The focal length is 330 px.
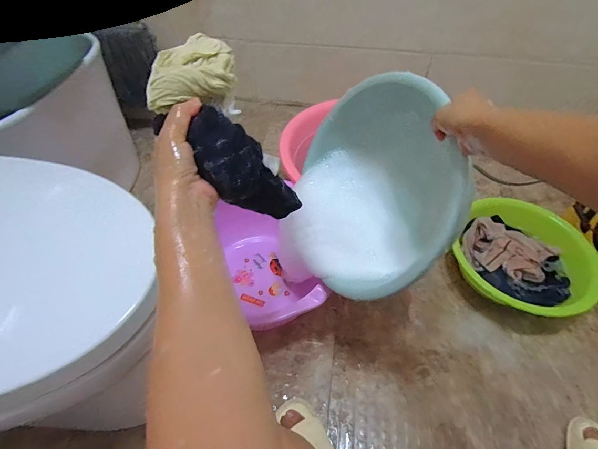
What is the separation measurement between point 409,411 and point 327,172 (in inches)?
20.46

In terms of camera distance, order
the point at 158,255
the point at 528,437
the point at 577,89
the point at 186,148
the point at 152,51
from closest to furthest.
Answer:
1. the point at 158,255
2. the point at 186,148
3. the point at 528,437
4. the point at 152,51
5. the point at 577,89

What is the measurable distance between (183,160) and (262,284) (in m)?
0.581

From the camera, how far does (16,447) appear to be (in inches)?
24.62

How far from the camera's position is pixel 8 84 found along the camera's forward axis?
633mm

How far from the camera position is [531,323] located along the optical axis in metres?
0.793

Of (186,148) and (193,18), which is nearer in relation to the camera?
(186,148)

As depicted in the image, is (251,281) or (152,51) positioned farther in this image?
(152,51)

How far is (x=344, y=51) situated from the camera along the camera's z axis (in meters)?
1.171

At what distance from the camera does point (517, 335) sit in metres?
0.765

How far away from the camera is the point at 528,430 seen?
0.653m

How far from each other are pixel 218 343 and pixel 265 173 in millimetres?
169

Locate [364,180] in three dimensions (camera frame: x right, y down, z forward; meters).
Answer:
(0.132, -0.088, 0.669)

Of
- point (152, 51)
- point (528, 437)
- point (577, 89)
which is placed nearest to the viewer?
point (528, 437)

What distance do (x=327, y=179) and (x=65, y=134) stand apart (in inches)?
23.23

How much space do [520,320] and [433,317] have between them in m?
0.210

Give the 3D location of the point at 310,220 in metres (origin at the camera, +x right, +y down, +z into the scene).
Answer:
(0.024, -0.009, 0.671)

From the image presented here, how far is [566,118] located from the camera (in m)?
0.280

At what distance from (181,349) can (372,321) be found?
2.068 feet

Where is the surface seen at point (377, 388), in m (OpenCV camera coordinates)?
(0.167, 0.351, 0.712)

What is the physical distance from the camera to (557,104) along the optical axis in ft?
3.782

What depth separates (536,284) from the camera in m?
0.800

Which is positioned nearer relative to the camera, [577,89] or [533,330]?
[533,330]
